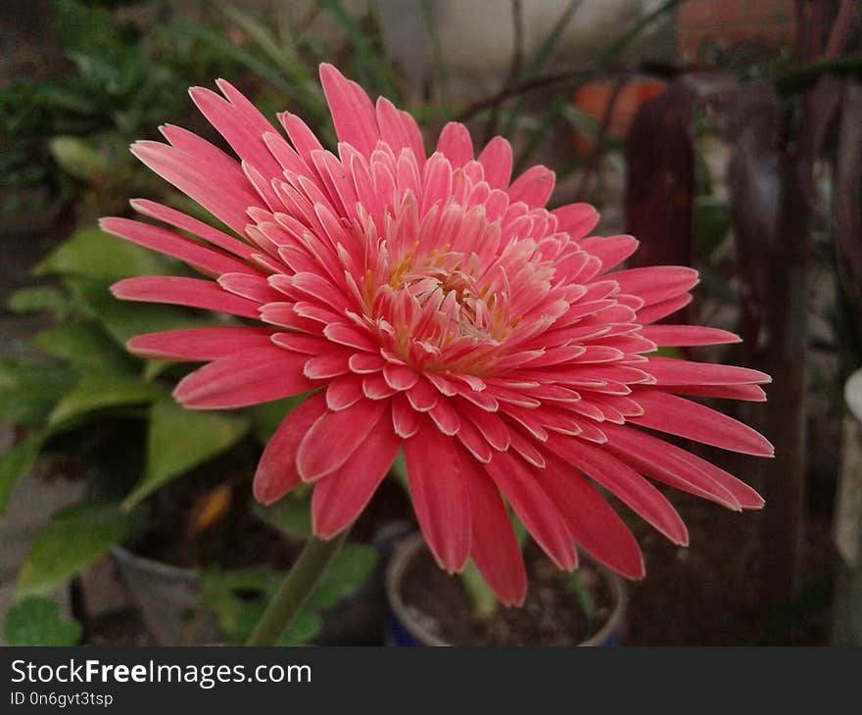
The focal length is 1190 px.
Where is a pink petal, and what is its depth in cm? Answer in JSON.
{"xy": [680, 468], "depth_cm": 16.5}
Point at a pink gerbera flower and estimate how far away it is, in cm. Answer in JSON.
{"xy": [435, 334], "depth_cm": 17.3}
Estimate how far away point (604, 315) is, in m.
0.176
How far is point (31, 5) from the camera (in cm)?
24.8
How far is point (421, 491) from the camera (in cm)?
16.2
